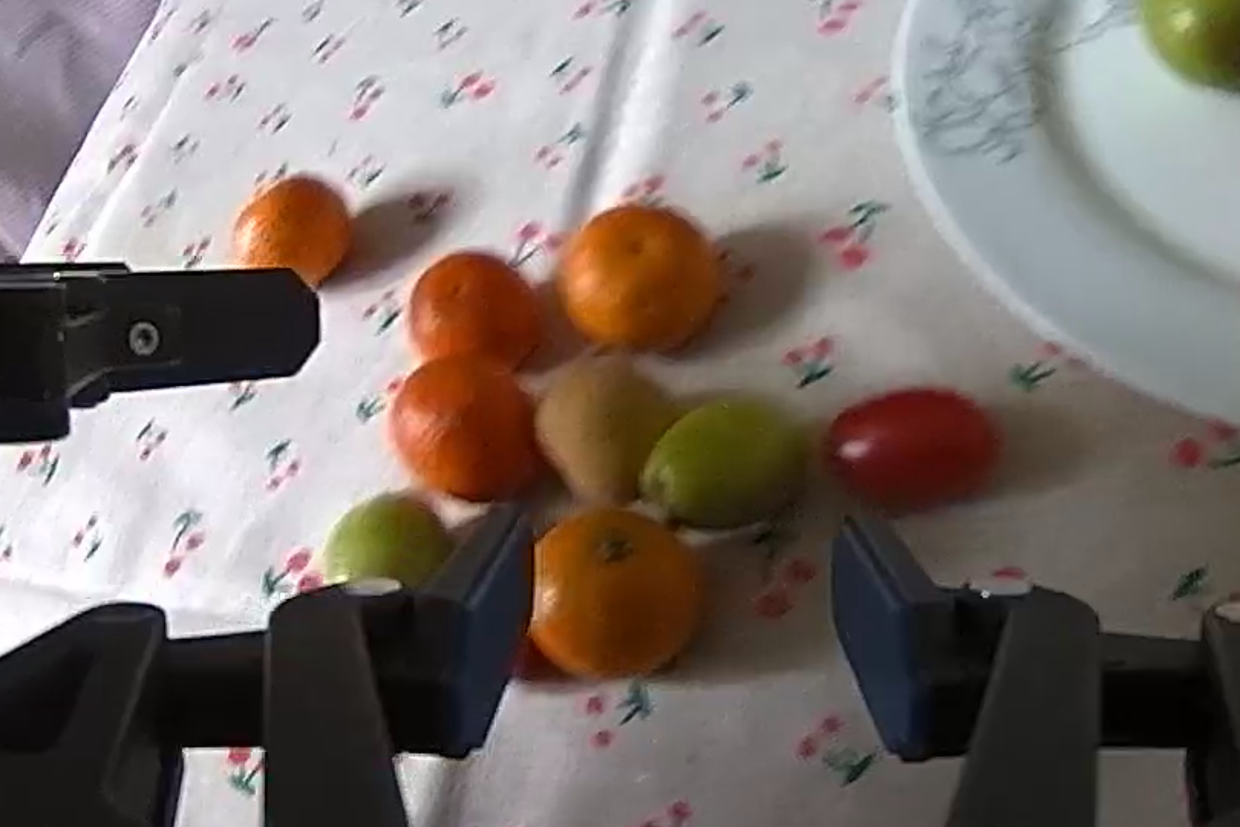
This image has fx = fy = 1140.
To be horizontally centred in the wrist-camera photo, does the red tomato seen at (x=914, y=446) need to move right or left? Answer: left
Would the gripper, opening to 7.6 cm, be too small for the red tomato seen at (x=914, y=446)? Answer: No.
